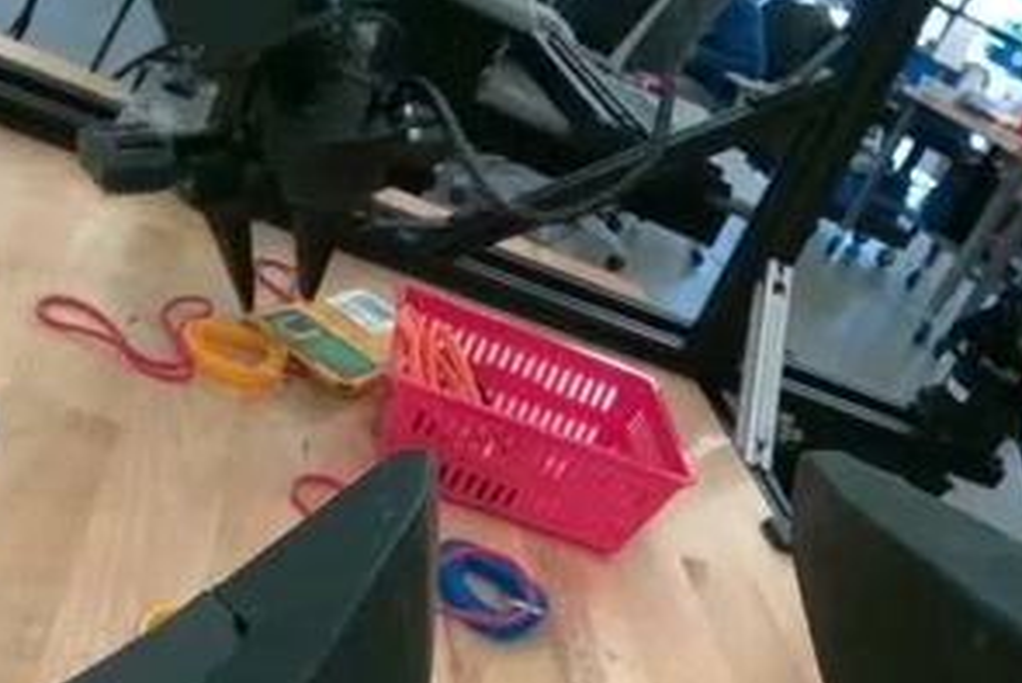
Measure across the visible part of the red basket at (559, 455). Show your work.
Actual span ≈ 14.2 cm
Edges: (394, 377), (678, 488)
Apparent span = √((678 − 394)² + (488 − 377)²) = 305 px
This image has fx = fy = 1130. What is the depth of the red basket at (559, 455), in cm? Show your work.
Distance from the camera = focal length × actual span ÷ apparent span = 1130 × 14.2 ÷ 305 = 52.6 cm
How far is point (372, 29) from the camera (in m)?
0.49
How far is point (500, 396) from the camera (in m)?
0.61
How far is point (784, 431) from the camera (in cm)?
83.8
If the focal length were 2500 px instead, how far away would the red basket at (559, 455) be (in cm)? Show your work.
Distance from the camera = focal length × actual span ÷ apparent span = 2500 × 14.2 ÷ 305 = 116.4 cm
